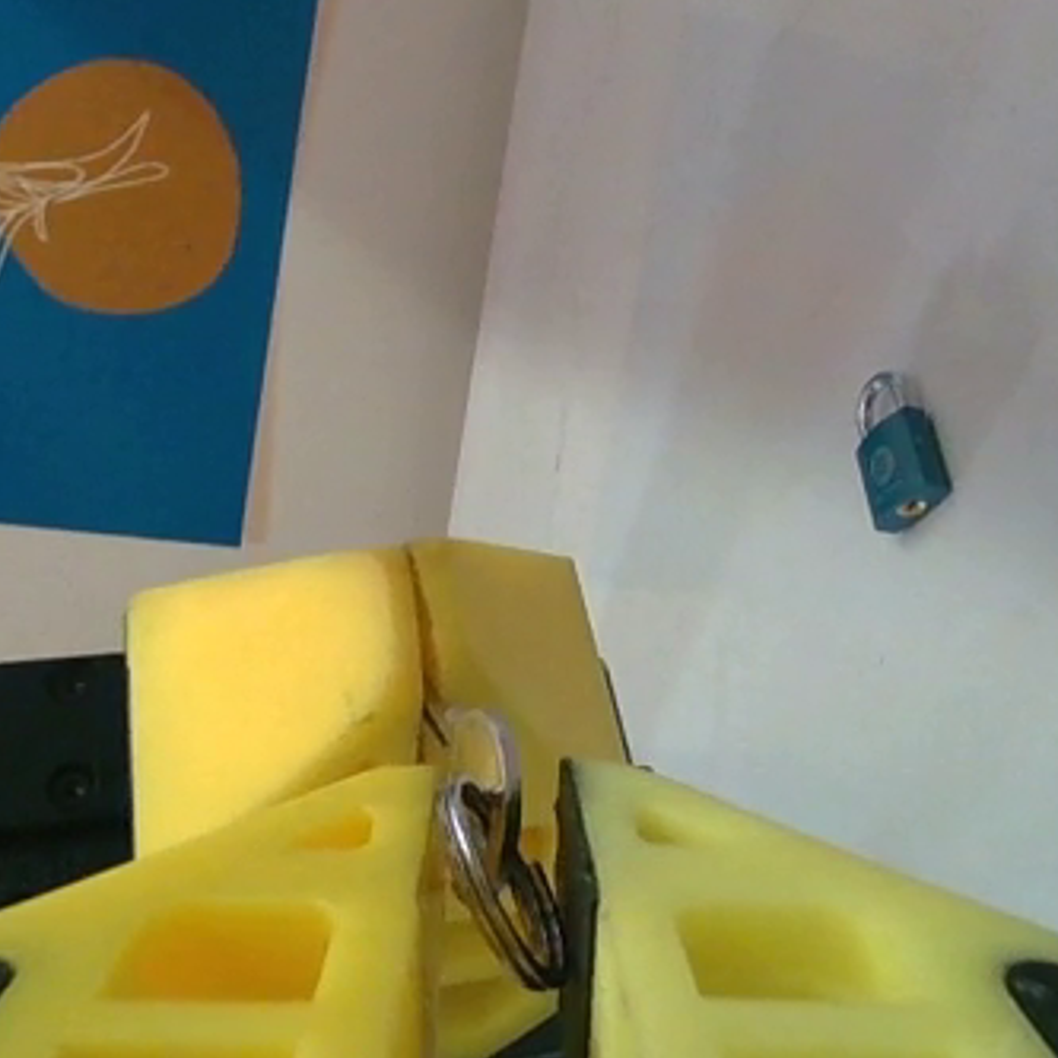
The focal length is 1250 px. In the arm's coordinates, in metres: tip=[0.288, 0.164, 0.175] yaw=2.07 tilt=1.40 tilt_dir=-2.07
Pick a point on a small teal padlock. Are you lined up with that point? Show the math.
Small teal padlock: pixel (900, 449)
Spot straight below the gripper: right of the image
Offset right in the image ≈ -0.154 m
Offset up in the image ≈ 0.125 m
Image right, in the arm's axes = (cos(yaw), sin(yaw)) = (cos(2.07), sin(2.07)) = (-0.479, 0.878)
Image up, in the arm's axes = (-sin(yaw), cos(yaw)) = (-0.878, -0.479)
Move = offset right × image right + offset up × image up = -0.154 × (-0.479, 0.878) + 0.125 × (-0.878, -0.479) = (-0.036, -0.195) m
New position = tip + move = (0.288, 0.164) + (-0.036, -0.195) = (0.252, -0.031) m
Length of the move = √((-0.036)² + (-0.195)²) = 0.198 m
Lined up (within 0.02 m)? 0.198 ≥ 0.02, so no
